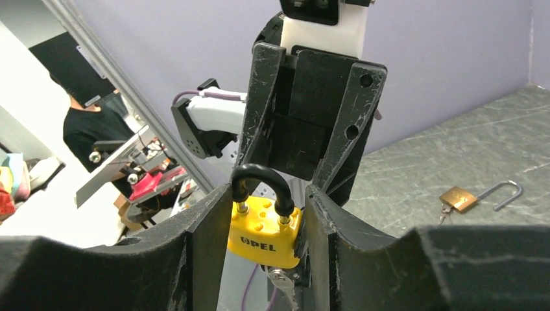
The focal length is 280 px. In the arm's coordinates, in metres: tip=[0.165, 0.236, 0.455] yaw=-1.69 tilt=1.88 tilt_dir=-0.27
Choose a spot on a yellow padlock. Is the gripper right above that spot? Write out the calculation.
Yellow padlock: pixel (262, 238)
Going straight down, the gripper lands at: (279, 204)
Error right in the image ≈ -0.017 m
Error up in the image ≈ -0.006 m
Image right, in the arm's axes = (cos(yaw), sin(yaw)) = (cos(-1.69), sin(-1.69)) = (-0.119, -0.993)
Image up, in the arm's axes = (-sin(yaw), cos(yaw)) = (0.993, -0.119)
Move = error right · image right + error up · image up = -0.017 · (-0.119, -0.993) + (-0.006) · (0.993, -0.119) = (-0.004, 0.018) m
New position = tip + move = (0.165, 0.236) + (-0.004, 0.018) = (0.161, 0.254) m
Distance to move = √((-0.004)² + 0.018²) = 0.018 m
Lined up (within 0.02 m)? 0.018 < 0.02, so yes
